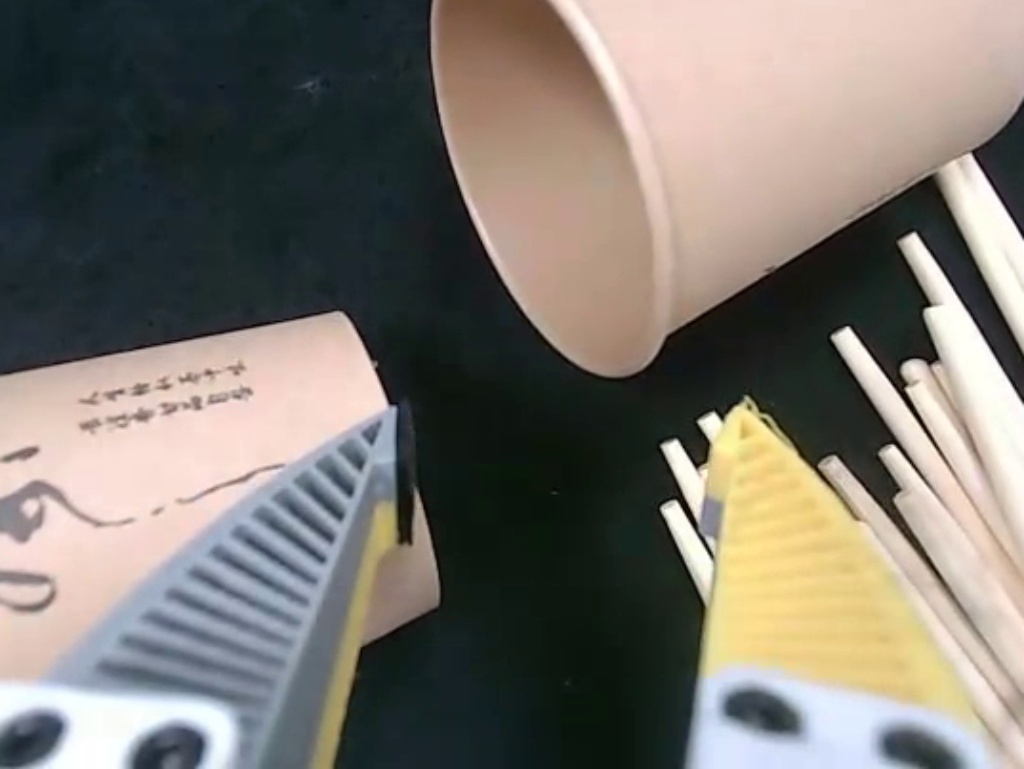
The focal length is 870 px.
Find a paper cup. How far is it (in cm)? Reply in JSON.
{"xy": [674, 102], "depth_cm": 11.0}
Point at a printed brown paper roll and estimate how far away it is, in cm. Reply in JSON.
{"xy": [25, 493], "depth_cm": 10.7}
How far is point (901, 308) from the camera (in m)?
0.19
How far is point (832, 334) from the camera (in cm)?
18.9
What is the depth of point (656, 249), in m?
0.11
